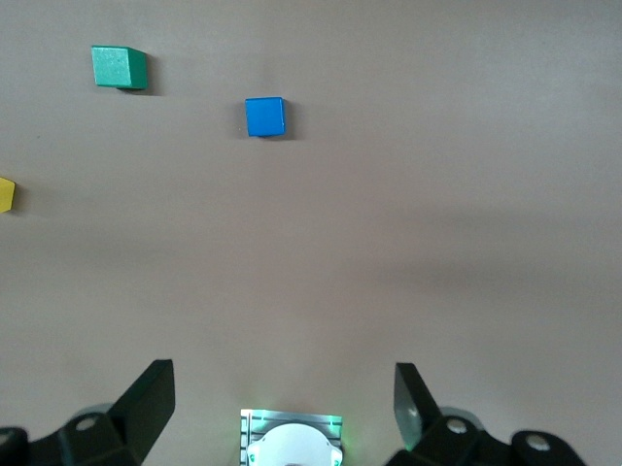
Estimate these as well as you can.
To place the blue cube at (264, 111) at the green cube at (120, 67), which direction across the image would it travel, left or right?
left
Is the blue cube at (264, 111) too wide to be grasped by fingers that can open only to 0.11 m? Answer yes or no.
No.
